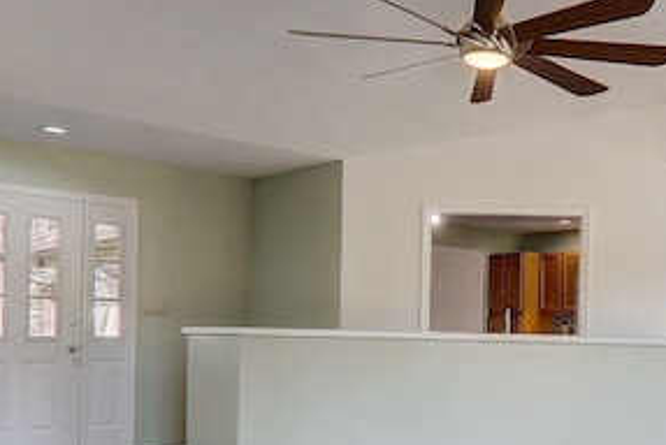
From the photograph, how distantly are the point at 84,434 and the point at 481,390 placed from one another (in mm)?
3254

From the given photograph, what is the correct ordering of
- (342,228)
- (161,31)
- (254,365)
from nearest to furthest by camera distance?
1. (161,31)
2. (254,365)
3. (342,228)

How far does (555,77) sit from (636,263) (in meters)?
2.87

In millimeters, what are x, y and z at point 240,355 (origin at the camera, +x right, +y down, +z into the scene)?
(-566, 851, 5239)

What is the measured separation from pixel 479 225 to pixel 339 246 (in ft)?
9.57

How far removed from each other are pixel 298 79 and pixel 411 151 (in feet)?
4.97

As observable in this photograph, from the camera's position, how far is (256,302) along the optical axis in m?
7.22

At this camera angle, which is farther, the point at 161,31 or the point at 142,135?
the point at 142,135

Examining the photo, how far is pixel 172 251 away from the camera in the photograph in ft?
23.1

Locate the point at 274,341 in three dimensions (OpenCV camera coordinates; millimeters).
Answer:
(-351, 763, 5217)

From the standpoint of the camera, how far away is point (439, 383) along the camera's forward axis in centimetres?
502

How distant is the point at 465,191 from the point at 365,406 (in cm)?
191

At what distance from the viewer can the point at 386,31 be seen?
437 cm

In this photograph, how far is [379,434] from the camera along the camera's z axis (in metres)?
5.04

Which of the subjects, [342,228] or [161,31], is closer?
[161,31]

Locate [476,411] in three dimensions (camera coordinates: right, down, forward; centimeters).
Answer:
(90, 120, 497)

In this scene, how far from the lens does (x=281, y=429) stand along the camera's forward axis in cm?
515

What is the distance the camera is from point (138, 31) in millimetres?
4391

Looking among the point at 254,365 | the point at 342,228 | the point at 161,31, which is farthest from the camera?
the point at 342,228

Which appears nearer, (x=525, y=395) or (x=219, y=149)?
(x=525, y=395)

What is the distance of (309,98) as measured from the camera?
522cm

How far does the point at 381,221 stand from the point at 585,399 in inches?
84.9

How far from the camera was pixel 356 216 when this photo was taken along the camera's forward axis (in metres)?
6.25
